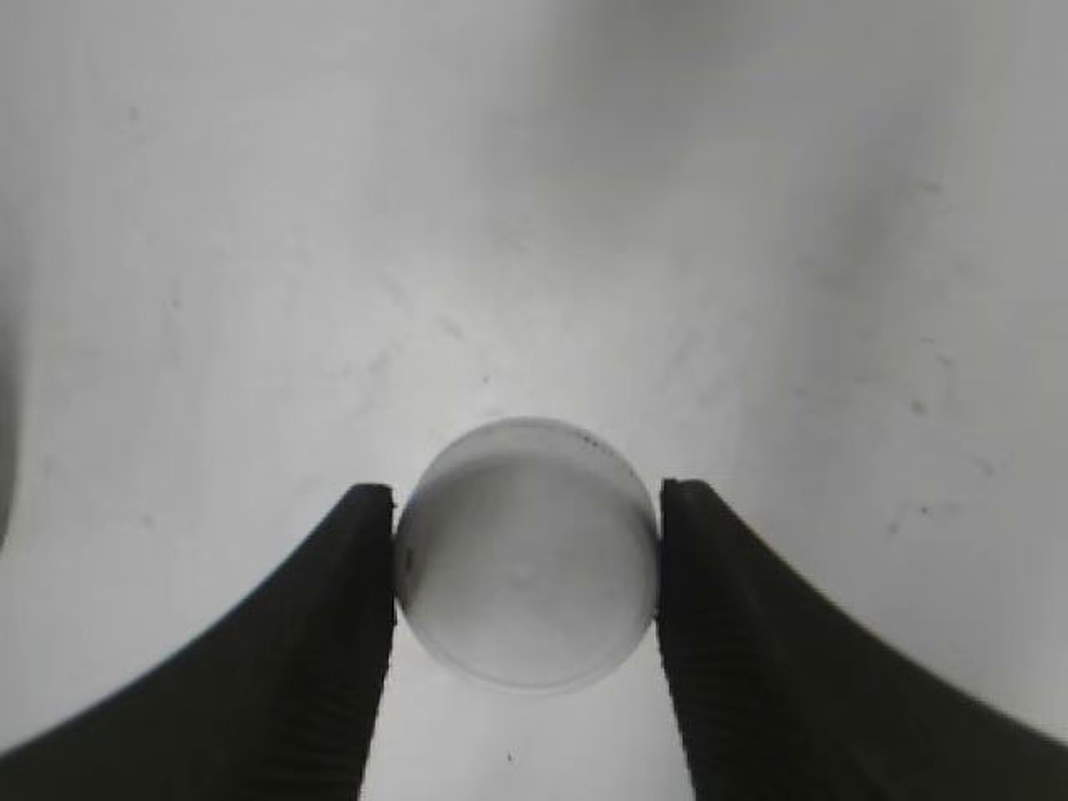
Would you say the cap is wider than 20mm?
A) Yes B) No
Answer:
A) Yes
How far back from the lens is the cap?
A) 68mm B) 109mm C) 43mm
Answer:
B) 109mm
